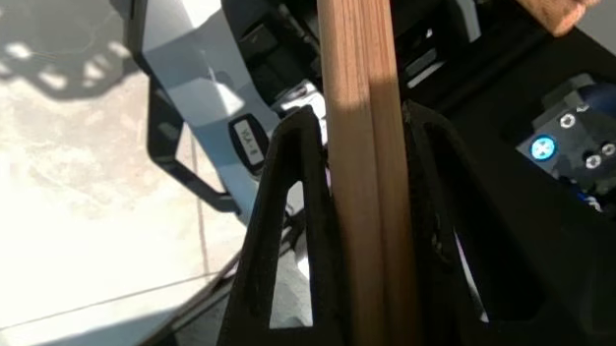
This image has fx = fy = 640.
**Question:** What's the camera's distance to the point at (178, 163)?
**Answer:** The point at (178, 163) sits about 68.7 cm away.

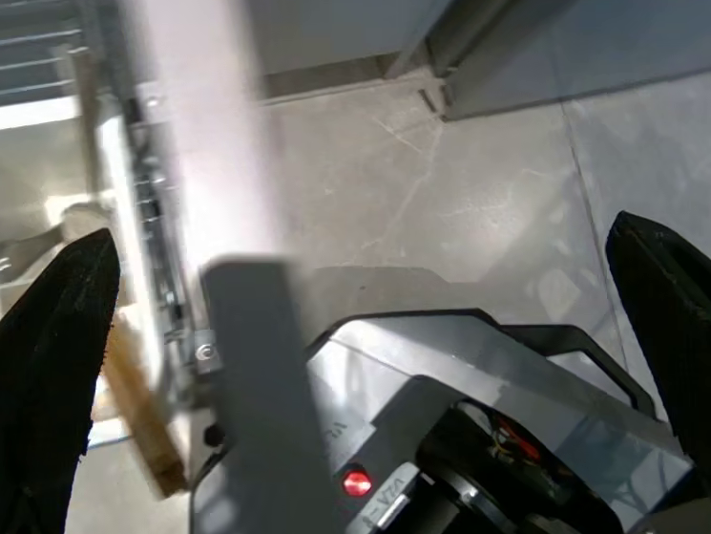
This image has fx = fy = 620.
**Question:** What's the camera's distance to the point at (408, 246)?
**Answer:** The point at (408, 246) sits about 87.1 cm away.

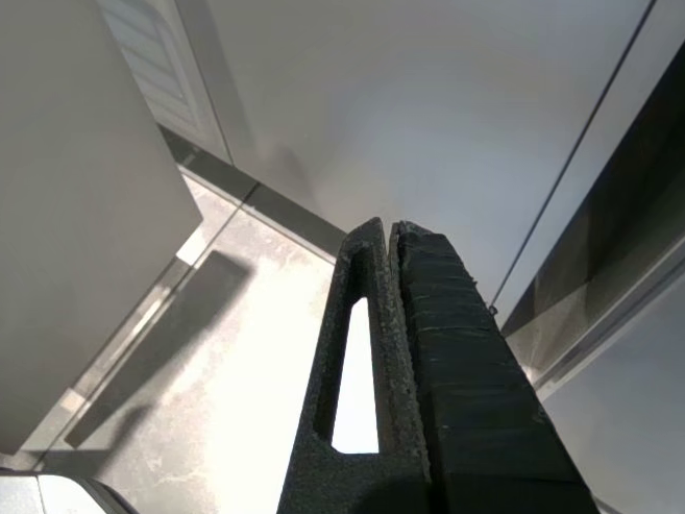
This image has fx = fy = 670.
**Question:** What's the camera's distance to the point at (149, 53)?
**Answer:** The point at (149, 53) sits about 62.5 cm away.

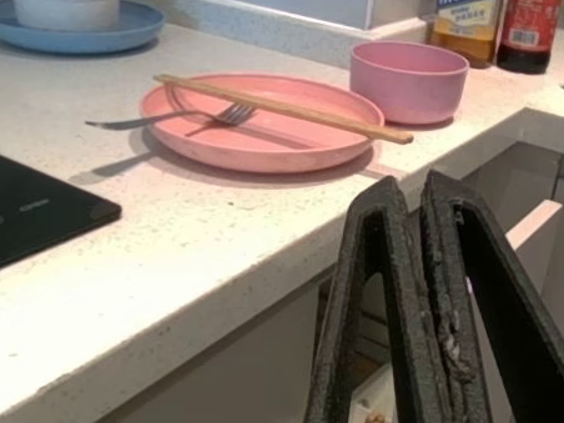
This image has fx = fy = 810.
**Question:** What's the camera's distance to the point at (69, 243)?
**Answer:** The point at (69, 243) sits about 48.8 cm away.

